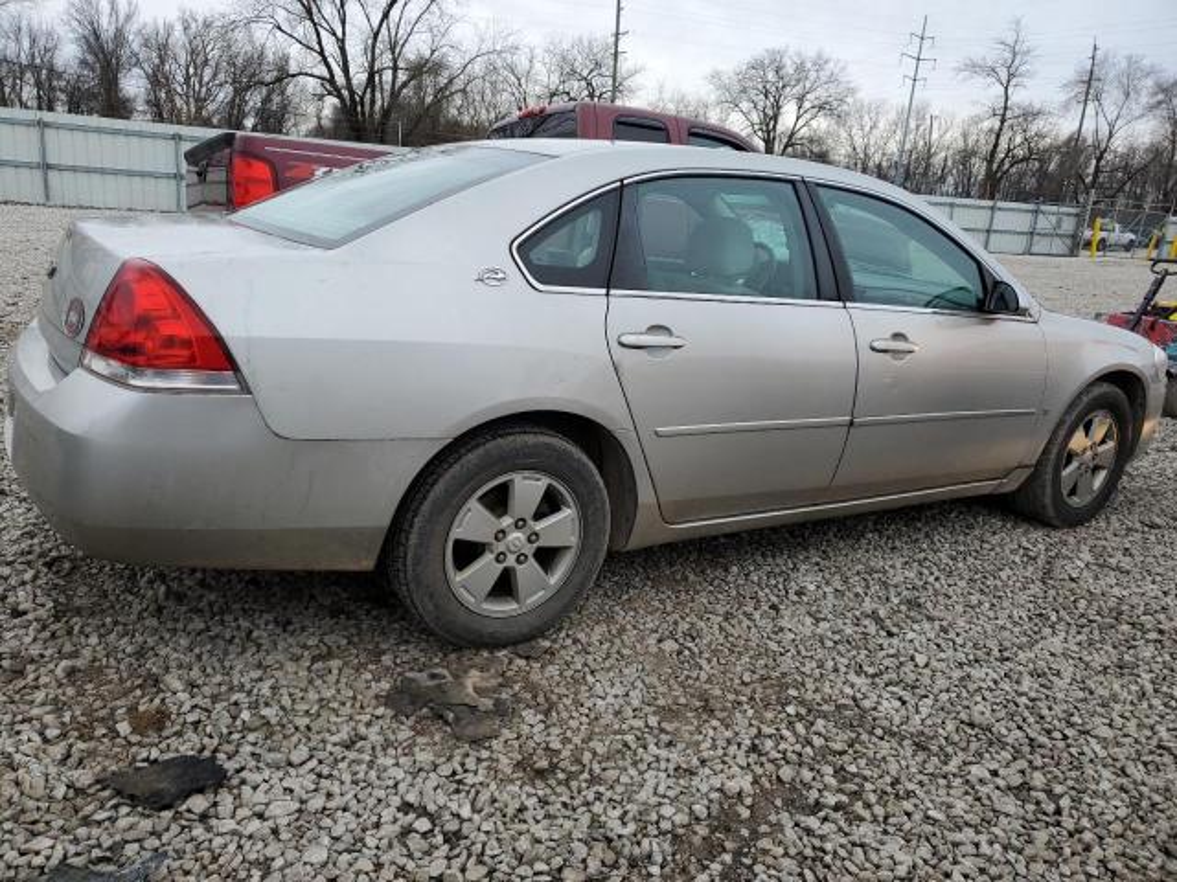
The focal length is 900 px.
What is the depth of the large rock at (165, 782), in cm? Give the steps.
Edge pixels: (118, 795), (223, 766)
Real size ≈ 25.0 cm
Apparent size = sqrt((223 - 118)^2 + (795 - 766)^2) = 109 px
Distance = focal length * real size / apparent size = 900 * 25.0 / 109 = 206.4 cm
